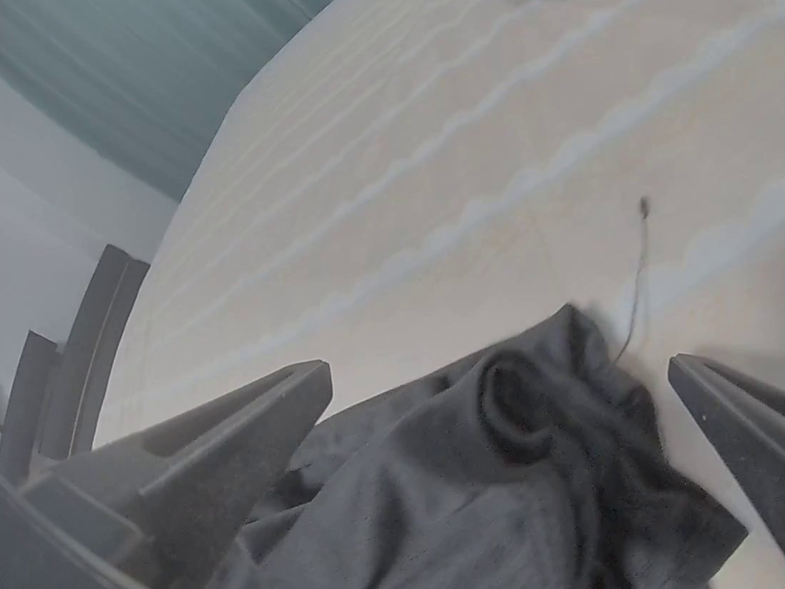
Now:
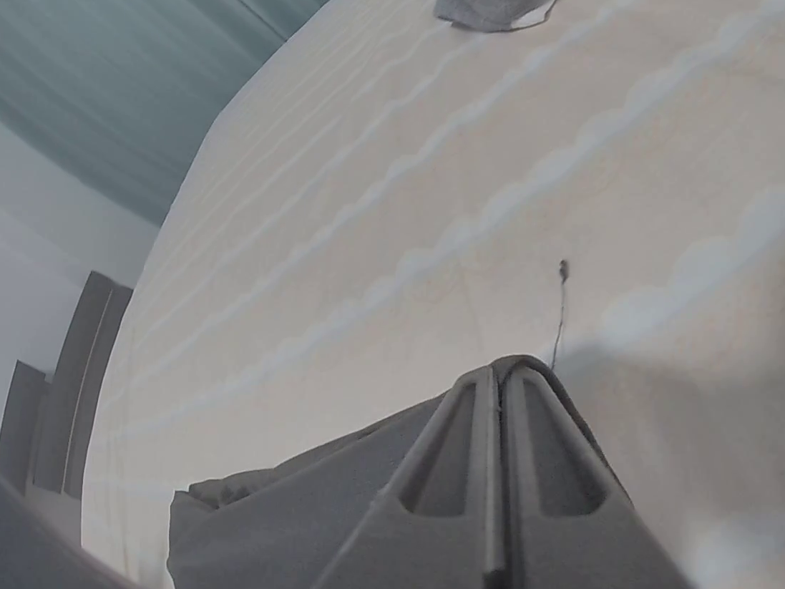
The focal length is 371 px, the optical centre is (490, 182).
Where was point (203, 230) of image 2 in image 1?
[233, 196]
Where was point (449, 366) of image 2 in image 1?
[526, 307]
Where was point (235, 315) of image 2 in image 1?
[272, 273]
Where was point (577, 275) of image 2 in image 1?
[658, 212]
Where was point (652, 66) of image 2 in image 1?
[716, 26]
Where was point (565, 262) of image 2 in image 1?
[645, 200]
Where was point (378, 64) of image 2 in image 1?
[423, 30]
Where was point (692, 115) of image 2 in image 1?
[759, 69]
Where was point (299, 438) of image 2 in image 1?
[348, 390]
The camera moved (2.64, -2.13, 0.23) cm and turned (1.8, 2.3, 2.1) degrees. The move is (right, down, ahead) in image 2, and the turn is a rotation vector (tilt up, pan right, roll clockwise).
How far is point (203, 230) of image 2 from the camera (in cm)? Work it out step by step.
Match in image 1: (233, 196)
Lens distortion: too large to triangulate
Depth ≈ 47.0 cm
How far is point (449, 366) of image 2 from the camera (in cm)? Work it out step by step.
Match in image 1: (526, 307)
Lens distortion: too large to triangulate
Depth ≈ 14.1 cm
